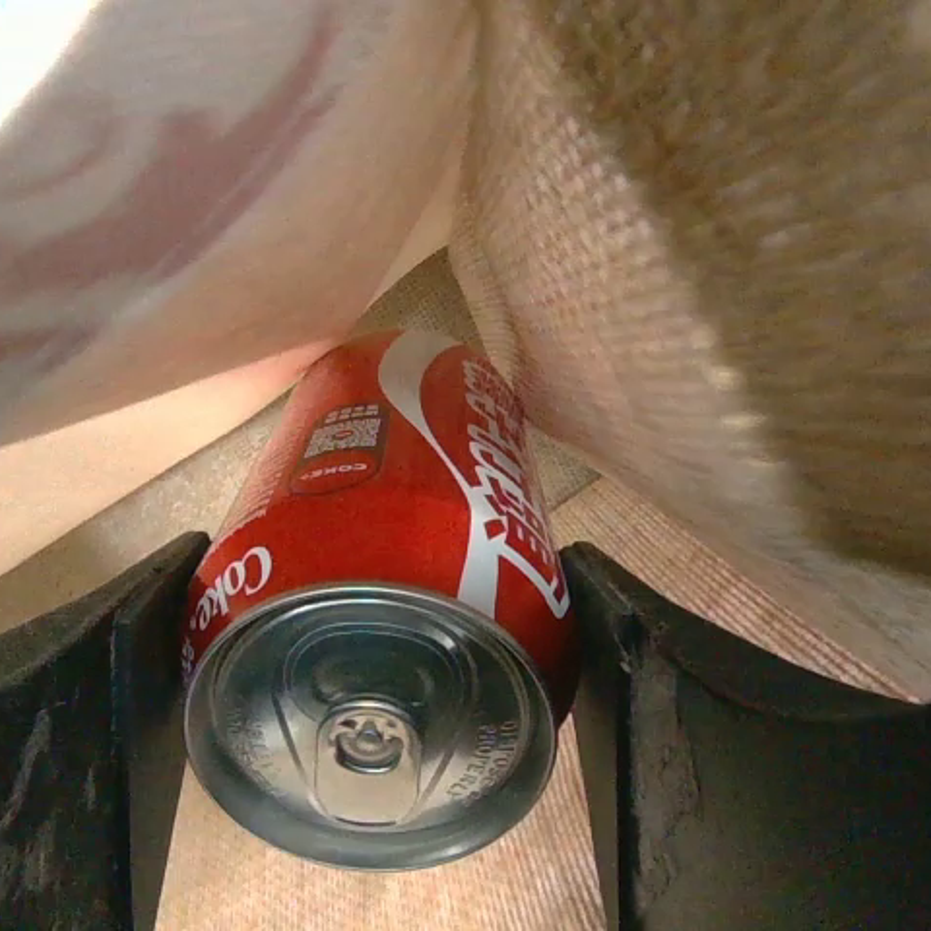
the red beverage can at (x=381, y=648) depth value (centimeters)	10
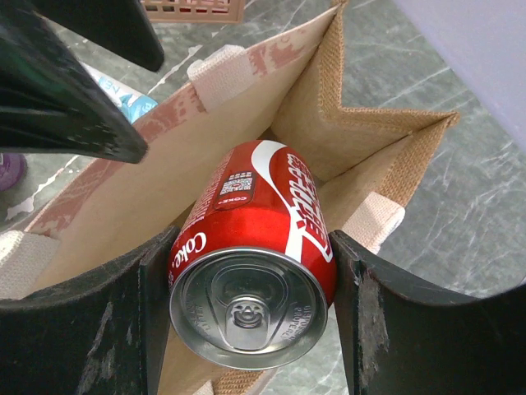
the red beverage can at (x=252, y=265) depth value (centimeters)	10
